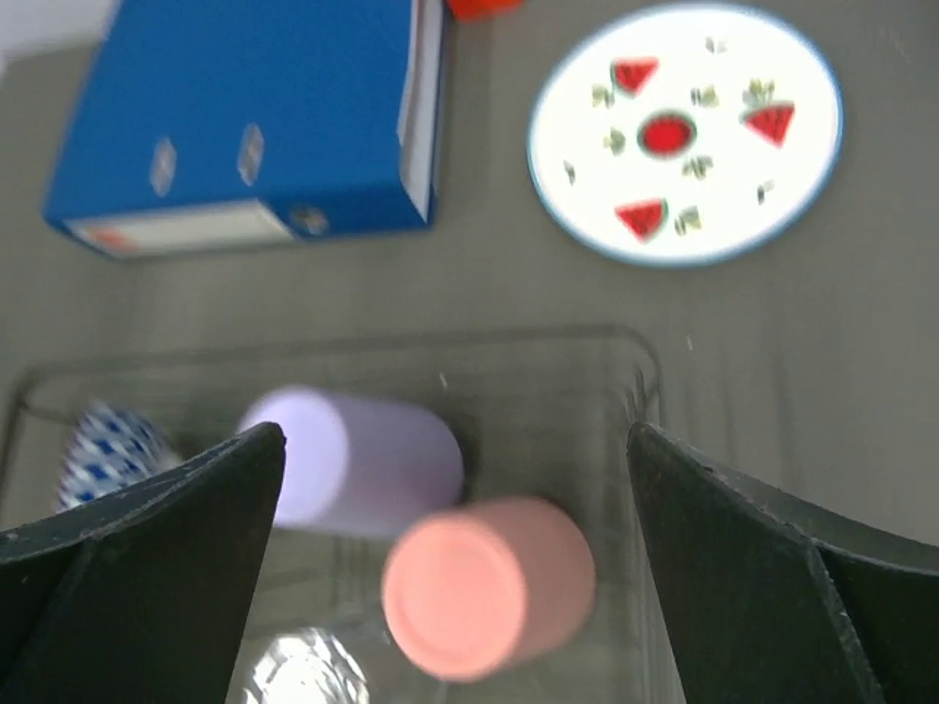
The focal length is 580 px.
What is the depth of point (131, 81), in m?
0.49
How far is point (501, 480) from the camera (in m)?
0.38
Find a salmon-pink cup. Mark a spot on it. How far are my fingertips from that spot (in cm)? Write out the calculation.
Where the fingertips would meet: pixel (455, 435), depth ≈ 14.9 cm
Salmon-pink cup: pixel (493, 587), depth ≈ 22.0 cm
Forward = object depth − fingertip depth = 22.0 − 14.9 = 7.1 cm
Right of the fingertips ≈ 1.3 cm
Down from the fingertips ≈ 6.8 cm
Distance = √(forward² + right² + down²) = √(7.1² + 1.3² + 6.8²) = 9.9 cm
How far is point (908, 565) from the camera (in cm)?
6.3
